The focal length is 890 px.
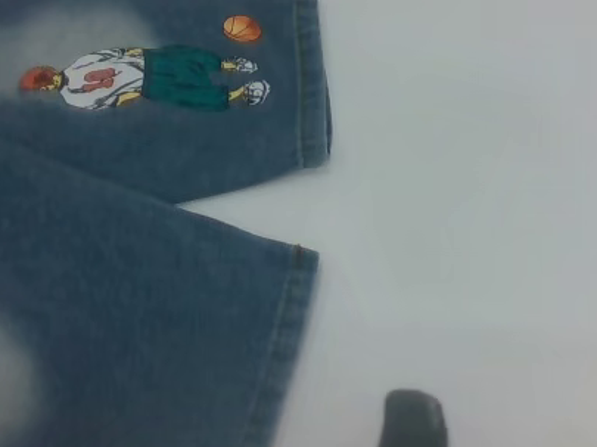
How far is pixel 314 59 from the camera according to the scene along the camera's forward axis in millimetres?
642

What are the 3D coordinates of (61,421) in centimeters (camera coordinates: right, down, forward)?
(-12.2, 10.2, 47.0)

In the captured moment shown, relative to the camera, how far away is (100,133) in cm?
59.6

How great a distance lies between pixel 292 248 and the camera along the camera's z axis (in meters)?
0.535

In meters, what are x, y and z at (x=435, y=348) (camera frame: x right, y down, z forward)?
(0.077, 0.070, 0.500)

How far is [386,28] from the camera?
672mm

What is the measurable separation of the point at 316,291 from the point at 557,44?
0.283 meters

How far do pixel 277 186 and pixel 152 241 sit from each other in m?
0.089

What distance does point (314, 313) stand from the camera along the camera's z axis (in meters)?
0.517

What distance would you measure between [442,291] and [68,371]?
21.4 centimetres

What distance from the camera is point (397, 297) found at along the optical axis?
522mm

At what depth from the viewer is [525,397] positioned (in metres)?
0.481

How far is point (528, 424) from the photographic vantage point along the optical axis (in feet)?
1.546

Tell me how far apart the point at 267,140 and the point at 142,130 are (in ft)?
0.273

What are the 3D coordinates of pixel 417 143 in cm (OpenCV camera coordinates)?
(8.0, -5.3, 59.7)

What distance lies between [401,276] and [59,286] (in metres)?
0.198

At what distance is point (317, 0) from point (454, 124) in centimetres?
15.9

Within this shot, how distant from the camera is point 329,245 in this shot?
0.545m
